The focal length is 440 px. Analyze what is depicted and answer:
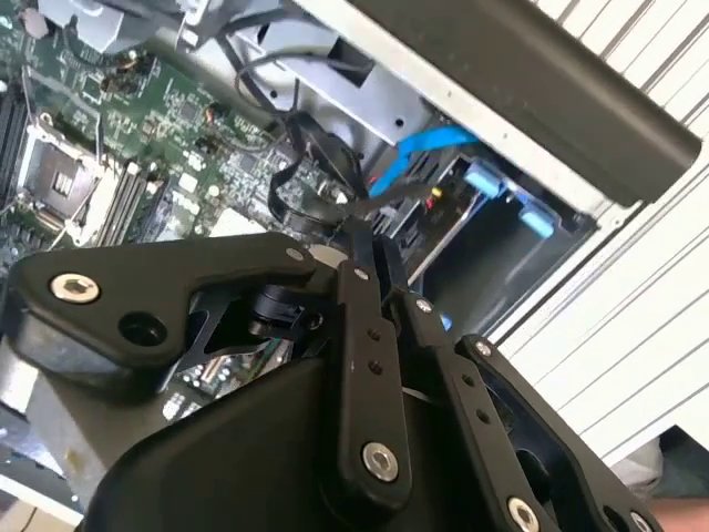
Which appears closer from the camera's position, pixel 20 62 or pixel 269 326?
pixel 269 326

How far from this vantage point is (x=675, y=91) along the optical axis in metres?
0.305

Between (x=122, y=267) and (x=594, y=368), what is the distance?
0.436 meters

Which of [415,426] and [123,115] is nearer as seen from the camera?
[415,426]

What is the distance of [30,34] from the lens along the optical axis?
330 mm

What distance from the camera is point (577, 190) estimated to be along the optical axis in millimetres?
180

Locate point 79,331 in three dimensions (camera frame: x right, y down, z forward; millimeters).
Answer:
(-40, 10, 64)

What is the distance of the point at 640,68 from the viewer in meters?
0.301

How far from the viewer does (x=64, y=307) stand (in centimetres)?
6.6

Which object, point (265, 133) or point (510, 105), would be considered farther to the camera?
point (265, 133)

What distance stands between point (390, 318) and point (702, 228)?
34.4 centimetres

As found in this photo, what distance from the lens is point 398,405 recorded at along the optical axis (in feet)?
0.257

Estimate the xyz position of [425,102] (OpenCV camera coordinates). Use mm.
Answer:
(35, -77, 209)

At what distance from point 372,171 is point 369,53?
181 mm

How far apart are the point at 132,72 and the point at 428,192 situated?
0.882ft

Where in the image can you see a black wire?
[322,156]

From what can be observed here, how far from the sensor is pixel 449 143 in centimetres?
18.6

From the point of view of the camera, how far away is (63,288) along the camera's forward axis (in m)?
0.069
